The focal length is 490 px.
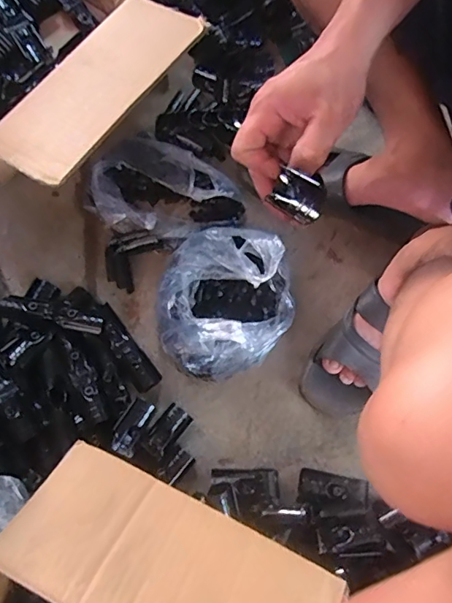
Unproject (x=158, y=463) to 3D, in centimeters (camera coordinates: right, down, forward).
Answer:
(-8.3, 19.9, 59.6)

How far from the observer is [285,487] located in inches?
24.07

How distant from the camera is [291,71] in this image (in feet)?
1.28

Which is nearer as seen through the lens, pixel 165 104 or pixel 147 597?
pixel 147 597

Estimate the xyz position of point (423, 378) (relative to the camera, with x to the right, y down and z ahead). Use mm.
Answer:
(109, 43, 268)

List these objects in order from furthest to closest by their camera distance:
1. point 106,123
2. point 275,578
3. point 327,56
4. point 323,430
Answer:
point 323,430 → point 106,123 → point 275,578 → point 327,56

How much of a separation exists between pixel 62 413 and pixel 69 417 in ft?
0.03

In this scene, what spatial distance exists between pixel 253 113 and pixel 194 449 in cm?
40.8

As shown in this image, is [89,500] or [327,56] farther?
[89,500]

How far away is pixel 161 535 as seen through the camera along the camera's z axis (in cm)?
44.7

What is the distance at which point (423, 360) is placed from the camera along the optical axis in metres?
0.28

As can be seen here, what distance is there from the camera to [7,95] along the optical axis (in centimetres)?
68.7

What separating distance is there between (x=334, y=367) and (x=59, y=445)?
0.36m

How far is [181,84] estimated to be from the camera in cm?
76.7

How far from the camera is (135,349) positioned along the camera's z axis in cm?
63.2

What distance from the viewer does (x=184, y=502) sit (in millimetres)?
477

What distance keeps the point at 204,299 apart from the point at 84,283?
0.17 meters

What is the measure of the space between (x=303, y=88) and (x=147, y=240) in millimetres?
336

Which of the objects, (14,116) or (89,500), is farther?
(14,116)

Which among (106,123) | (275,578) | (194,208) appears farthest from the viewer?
(194,208)

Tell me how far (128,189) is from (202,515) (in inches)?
17.78

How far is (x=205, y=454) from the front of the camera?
2.020ft

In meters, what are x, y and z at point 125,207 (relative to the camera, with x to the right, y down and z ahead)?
(-0.135, -0.125, 0.658)
